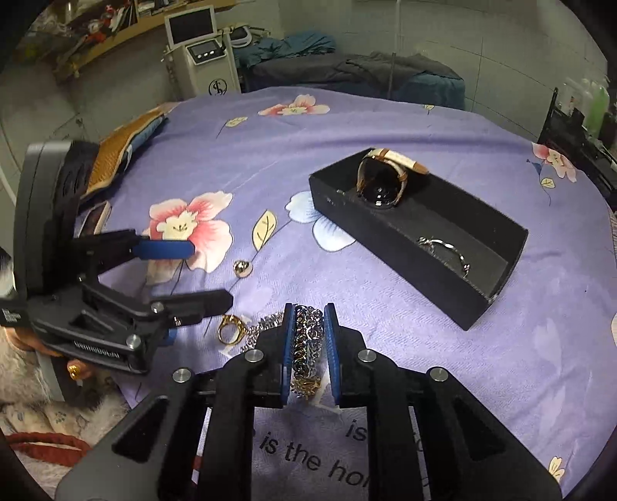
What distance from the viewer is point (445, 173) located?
0.263 m

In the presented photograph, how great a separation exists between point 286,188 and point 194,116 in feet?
1.545

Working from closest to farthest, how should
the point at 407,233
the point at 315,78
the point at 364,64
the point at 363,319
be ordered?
the point at 363,319, the point at 407,233, the point at 364,64, the point at 315,78

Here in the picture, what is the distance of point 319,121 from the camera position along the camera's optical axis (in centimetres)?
38.0

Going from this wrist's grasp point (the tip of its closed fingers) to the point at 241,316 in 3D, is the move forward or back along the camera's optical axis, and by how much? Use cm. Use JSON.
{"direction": "forward", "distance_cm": 5.1}

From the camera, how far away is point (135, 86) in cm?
103.0

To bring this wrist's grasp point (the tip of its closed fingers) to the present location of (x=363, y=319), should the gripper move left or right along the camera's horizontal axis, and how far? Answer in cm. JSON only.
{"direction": "right", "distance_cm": 3.9}

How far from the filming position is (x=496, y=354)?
0.382 feet

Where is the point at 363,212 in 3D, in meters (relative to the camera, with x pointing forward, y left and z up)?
(0.182, -0.044, 0.029)

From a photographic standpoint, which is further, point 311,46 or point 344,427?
point 311,46

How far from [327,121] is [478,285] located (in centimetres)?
35.4

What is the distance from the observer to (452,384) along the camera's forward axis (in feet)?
0.194

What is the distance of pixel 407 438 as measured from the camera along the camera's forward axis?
42mm

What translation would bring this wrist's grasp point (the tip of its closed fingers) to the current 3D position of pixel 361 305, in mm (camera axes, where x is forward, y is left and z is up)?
(42, -39, -5)

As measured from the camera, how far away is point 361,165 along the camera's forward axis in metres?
0.232

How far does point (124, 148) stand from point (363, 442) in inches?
21.79

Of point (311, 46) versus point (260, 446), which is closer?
point (260, 446)

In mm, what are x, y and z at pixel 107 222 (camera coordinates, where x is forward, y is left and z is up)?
(291, 338, 44)

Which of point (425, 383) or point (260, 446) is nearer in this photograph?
point (425, 383)

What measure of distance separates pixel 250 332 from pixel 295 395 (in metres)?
0.059

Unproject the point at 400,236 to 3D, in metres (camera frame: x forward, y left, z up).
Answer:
(0.158, -0.065, 0.009)

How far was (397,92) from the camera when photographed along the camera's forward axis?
0.733 m

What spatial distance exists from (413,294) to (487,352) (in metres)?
0.077

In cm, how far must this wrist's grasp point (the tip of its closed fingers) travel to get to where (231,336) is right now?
7.8

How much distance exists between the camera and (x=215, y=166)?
1.148 feet

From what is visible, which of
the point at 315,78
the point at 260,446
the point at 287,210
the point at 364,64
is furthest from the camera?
the point at 315,78

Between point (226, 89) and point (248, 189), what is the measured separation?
1.472 metres
